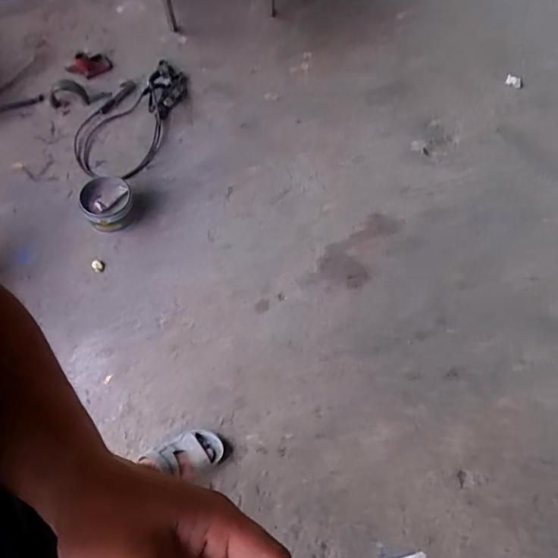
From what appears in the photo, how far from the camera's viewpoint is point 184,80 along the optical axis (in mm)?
1562

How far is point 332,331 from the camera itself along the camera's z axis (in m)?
1.303

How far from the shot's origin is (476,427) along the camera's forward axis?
3.972 ft

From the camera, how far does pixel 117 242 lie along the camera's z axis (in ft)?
4.622

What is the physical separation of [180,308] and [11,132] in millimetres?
944

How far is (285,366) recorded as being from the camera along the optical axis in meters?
1.281

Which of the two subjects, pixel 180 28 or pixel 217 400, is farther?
pixel 180 28

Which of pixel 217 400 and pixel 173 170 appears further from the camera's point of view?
pixel 173 170

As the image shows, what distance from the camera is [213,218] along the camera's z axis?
1442mm

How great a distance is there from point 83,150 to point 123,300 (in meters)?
0.582

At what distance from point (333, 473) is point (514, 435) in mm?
465

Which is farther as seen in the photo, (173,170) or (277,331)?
(173,170)

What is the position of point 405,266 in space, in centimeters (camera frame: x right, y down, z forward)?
(36.5, -3.6, 139.1)

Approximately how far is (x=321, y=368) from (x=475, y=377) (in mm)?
409

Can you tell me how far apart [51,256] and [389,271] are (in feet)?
3.322

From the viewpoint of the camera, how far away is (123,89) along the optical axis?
1619mm

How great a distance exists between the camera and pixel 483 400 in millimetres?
1246

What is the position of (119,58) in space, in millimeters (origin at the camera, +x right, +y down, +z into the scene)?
(-563, -778, 1700)

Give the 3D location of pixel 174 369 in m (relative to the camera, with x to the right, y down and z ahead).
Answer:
(-0.282, 0.245, 1.303)

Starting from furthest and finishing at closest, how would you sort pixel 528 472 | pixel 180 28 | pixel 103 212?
pixel 180 28 → pixel 103 212 → pixel 528 472

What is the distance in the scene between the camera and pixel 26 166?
1.622 meters

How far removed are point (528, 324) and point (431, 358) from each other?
1.022ft

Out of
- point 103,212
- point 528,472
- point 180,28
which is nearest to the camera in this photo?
point 528,472
